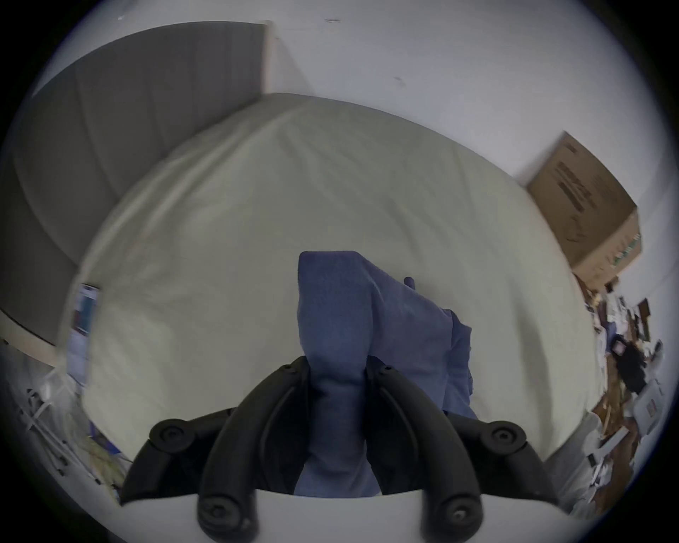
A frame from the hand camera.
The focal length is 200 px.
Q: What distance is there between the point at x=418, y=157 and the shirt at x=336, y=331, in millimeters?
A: Roughly 549 mm in a straight line.
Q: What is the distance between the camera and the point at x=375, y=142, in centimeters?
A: Depth: 45.8 cm.
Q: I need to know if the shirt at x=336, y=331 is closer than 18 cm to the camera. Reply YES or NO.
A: YES
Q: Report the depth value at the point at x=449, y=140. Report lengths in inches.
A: 27.4 in from the camera.
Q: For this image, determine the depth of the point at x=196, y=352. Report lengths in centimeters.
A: Looks like 16.2 cm.
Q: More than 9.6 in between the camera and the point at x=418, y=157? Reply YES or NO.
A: YES
